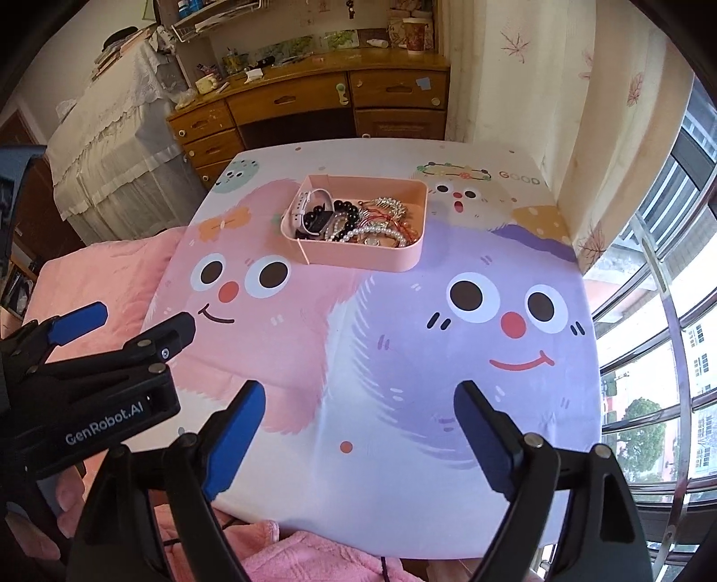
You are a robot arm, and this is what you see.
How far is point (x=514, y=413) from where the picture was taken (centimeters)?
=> ~24.0 centimeters
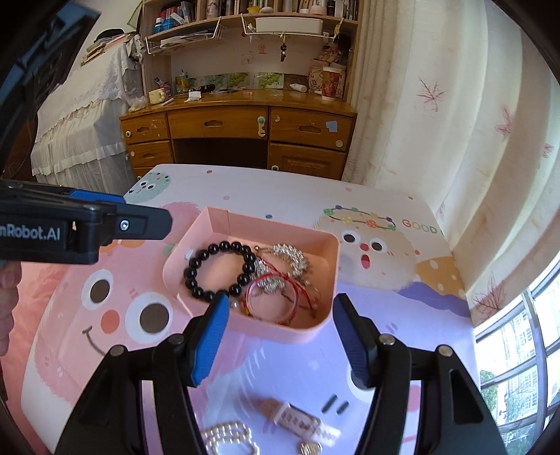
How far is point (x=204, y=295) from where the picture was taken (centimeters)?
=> ~22.5 centimeters
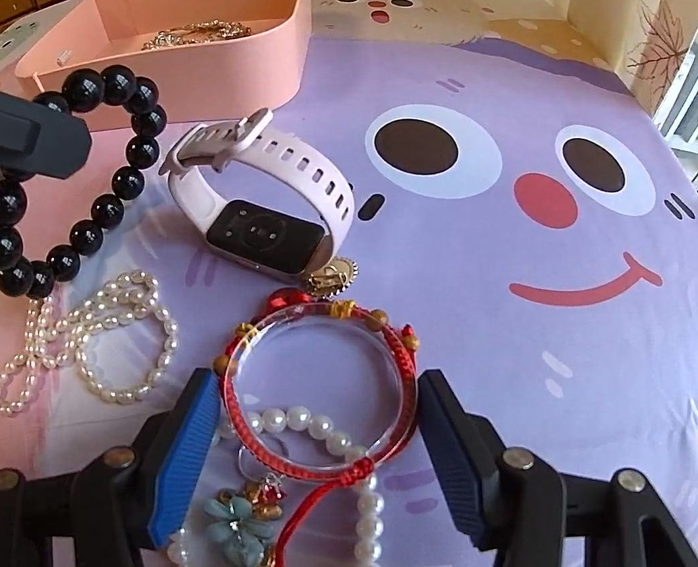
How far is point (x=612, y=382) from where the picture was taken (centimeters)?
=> ~13.2 centimeters
